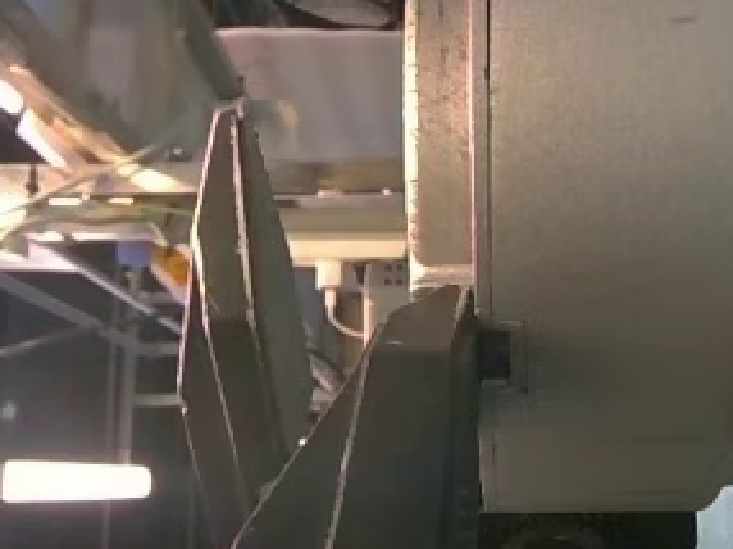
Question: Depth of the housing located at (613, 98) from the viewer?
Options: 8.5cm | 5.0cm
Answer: 8.5cm

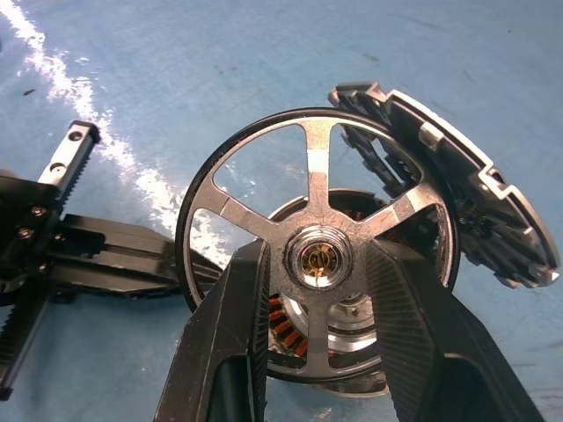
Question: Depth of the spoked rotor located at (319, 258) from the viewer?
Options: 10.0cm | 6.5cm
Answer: 10.0cm

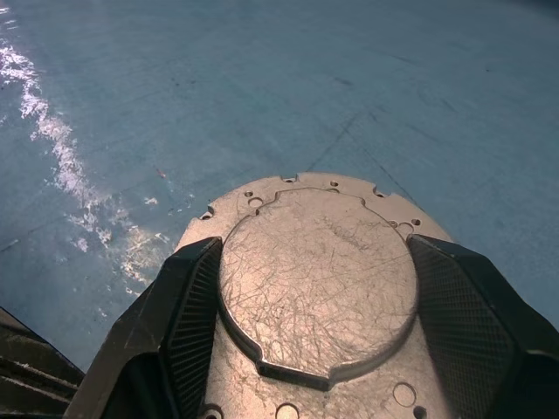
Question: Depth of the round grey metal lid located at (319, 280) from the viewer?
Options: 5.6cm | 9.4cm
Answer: 9.4cm

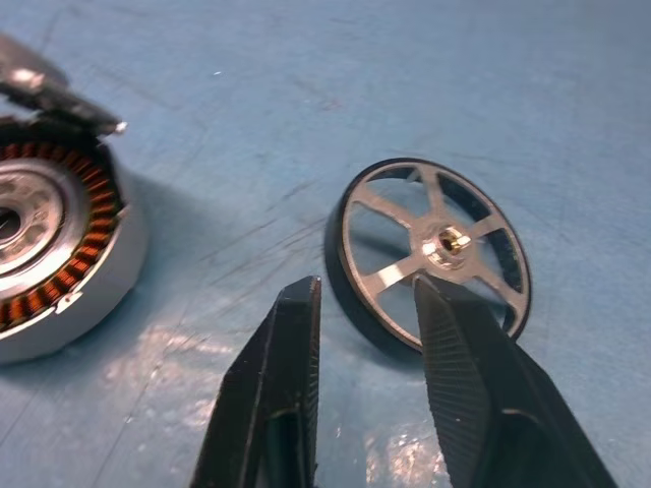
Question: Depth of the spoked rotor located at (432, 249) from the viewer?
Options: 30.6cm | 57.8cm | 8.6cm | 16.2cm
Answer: 16.2cm

